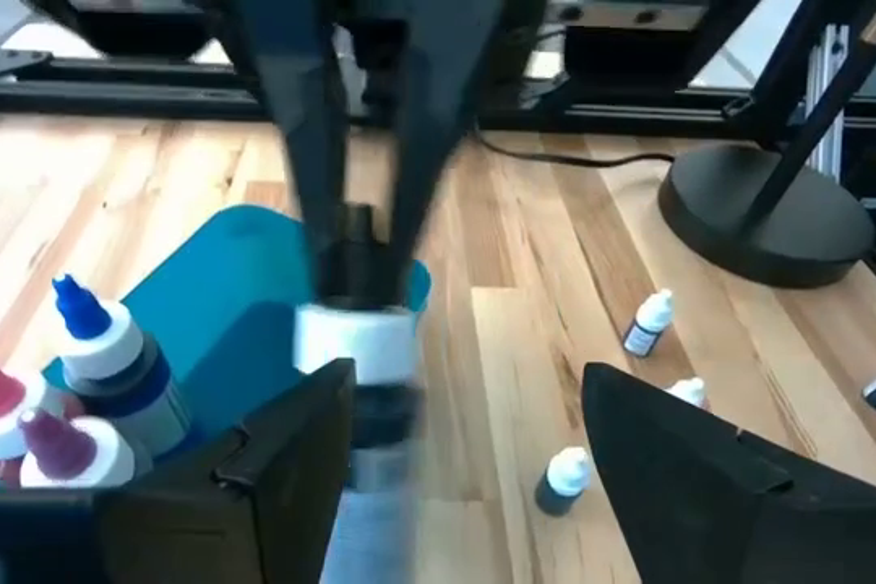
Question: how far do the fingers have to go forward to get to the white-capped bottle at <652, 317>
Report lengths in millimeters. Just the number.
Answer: 185

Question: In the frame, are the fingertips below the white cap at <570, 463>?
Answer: no

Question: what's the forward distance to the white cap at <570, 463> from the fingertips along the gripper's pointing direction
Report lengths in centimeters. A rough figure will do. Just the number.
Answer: 10

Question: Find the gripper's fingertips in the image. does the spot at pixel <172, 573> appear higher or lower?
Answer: lower

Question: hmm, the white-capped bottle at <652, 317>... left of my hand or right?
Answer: right

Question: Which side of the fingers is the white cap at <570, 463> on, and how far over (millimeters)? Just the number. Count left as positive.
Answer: -50

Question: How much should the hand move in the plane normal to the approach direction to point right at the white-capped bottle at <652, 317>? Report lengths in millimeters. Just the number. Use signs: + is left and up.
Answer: -117, -59

